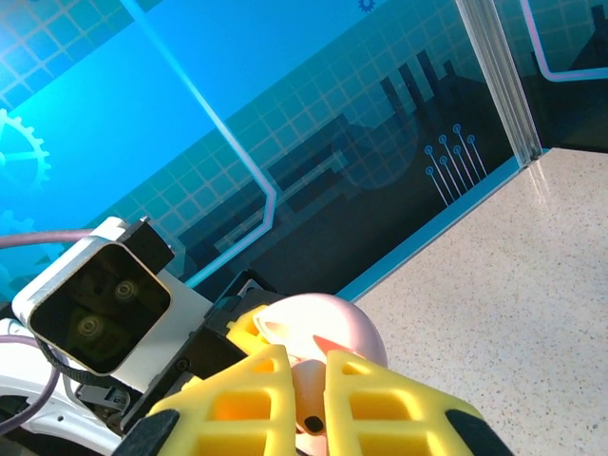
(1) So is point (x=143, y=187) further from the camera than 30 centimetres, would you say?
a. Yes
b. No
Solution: a.
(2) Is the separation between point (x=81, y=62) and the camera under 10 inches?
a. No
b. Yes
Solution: a.
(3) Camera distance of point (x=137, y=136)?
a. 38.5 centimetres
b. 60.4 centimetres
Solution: b.
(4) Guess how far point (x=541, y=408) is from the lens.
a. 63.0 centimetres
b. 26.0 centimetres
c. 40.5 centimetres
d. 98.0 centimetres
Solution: c.
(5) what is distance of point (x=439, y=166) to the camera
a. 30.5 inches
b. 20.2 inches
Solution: a.
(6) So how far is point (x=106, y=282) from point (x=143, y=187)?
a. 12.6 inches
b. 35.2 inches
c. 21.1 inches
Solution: c.
